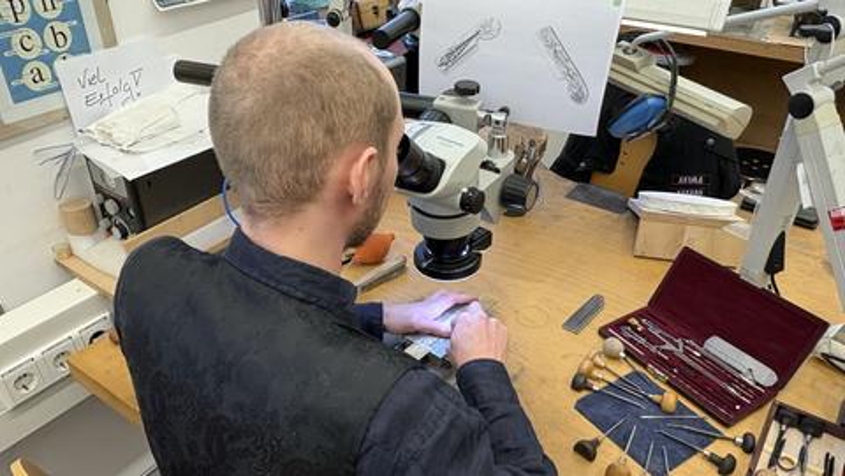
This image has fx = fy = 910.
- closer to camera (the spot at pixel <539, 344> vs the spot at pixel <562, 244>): the spot at pixel <539, 344>
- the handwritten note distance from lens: 168 cm
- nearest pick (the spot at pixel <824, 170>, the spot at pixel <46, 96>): the spot at pixel <824, 170>
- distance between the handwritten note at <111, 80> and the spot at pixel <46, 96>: 13 cm
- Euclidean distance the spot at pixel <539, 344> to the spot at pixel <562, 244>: 32 cm
